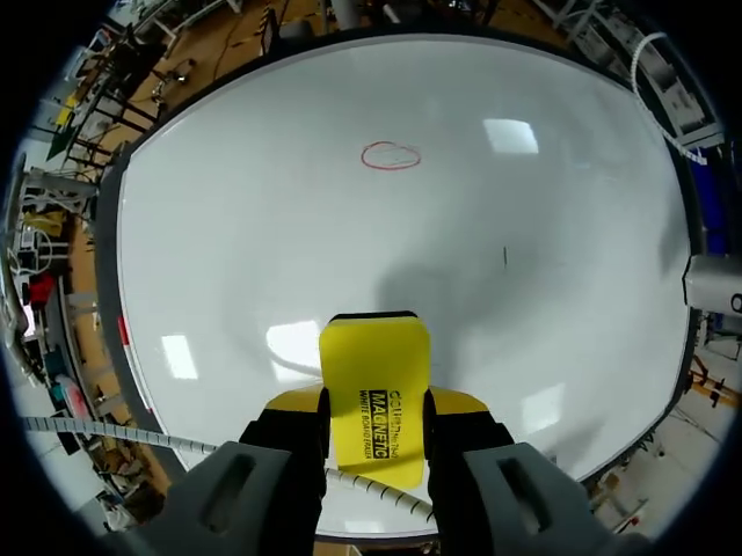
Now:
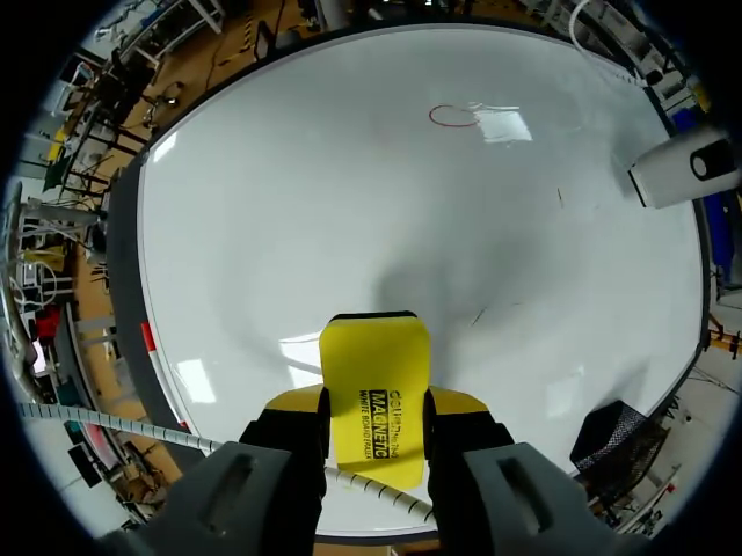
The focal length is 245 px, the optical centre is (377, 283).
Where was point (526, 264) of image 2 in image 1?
[442, 332]
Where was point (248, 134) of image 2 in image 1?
[201, 164]
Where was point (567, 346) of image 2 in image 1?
hidden
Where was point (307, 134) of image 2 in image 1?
[245, 172]
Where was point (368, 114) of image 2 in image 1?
[301, 152]
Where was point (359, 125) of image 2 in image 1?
[290, 166]
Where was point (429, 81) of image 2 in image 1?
[375, 110]
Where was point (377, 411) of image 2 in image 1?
moved
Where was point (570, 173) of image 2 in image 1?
[530, 227]
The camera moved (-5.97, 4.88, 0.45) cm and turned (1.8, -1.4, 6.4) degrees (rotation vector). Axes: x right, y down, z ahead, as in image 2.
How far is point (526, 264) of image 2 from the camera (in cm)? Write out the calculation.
Match in image 1: (442, 332)
Lens distortion: too large to triangulate
Depth by eye ≈ 16.2 cm
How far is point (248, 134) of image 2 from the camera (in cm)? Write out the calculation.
Match in image 1: (201, 164)
Lens distortion: too large to triangulate
Depth by eye ≈ 17.8 cm
